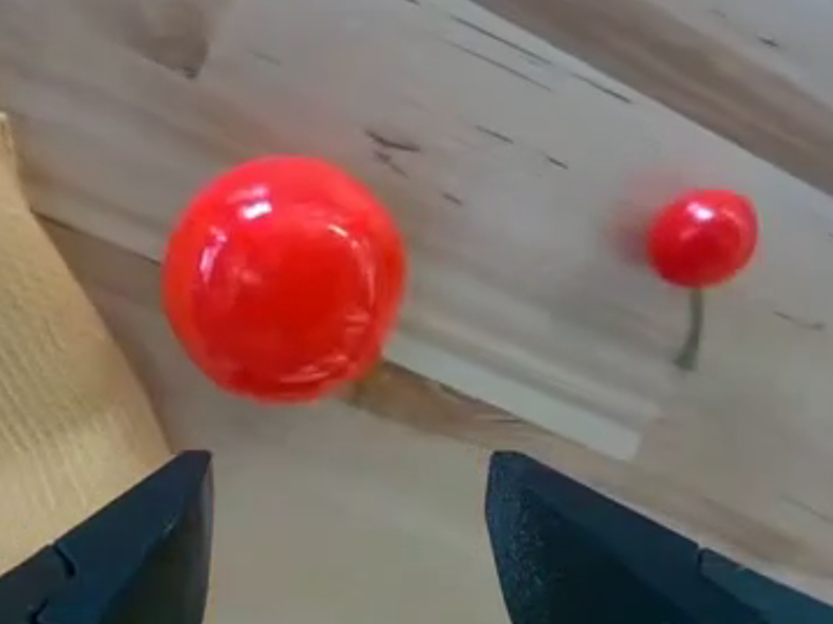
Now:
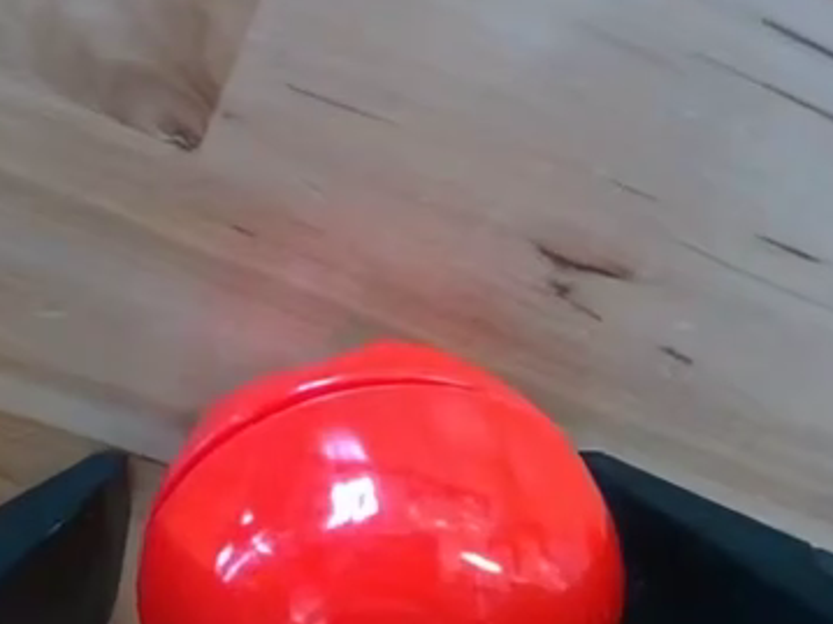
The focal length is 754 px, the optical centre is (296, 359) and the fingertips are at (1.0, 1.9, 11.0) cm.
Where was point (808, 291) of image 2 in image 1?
[513, 160]
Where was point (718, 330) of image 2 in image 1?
[469, 183]
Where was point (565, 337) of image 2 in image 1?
[389, 186]
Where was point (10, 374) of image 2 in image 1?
[96, 208]
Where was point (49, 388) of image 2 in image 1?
[116, 217]
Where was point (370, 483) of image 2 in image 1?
[273, 206]
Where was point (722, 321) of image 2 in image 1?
[471, 177]
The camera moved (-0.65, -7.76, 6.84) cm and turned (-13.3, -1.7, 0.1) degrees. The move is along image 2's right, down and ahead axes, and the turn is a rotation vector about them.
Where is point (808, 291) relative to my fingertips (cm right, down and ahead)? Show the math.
In image 1: (513, 160)
Lens distortion: small
Without the rotation = (513, 160) rotated by (13.3, 1.7, -0.1) degrees = (559, -47)
Shift in y = -47 - 291 = -338 px
Pixels from centre = -47 - 359 = -406 px
Depth = (focal length * move down - pixels from centre * move ahead) / shift = (754 * (-7.76) - (-406) * 6.84) / (-338) = (-5851.04 - (-2777.04)) / (-338) = -3074 / (-338) = 9.1 cm
Right of the camera = (x - centre x) * depth / focal length = (808 - 296) * 9.1 / 754 = 6.2 cm
Down from the camera = (y - centre y) * depth / focal length = (291 - 359) * 9.1 / 754 = -0.8 cm
Offset = (right, down, depth) - fingertips = (6.2, -0.8, 9.1) - (1.0, 1.9, 11.0) = (5.2, -2.7, -1.9) cm
Is that point where the fingertips would close? no
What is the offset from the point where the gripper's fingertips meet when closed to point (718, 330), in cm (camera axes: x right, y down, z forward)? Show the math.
In image 1: (469, 183)
Lens distortion: small
Without the rotation = (469, 183) rotated by (13.3, 1.7, -0.1) degrees = (509, -19)
Shift in y = -19 - 330 = -349 px
Pixels from centre = -19 - 359 = -378 px
Depth = (focal length * move down - pixels from centre * move ahead) / shift = (754 * (-7.76) - (-378) * 6.84) / (-349) = (-5851.04 - (-2585.52)) / (-349) = -3265.52 / (-349) = 9.4 cm
Right of the camera = (x - centre x) * depth / focal length = (718 - 296) * 9.4 / 754 = 5.3 cm
Down from the camera = (y - centre y) * depth / focal length = (330 - 359) * 9.4 / 754 = -0.4 cm
Offset = (right, down, depth) - fingertips = (5.3, -0.4, 9.4) - (1.0, 1.9, 11.0) = (4.3, -2.3, -1.6) cm
Is that point where the fingertips would close? no
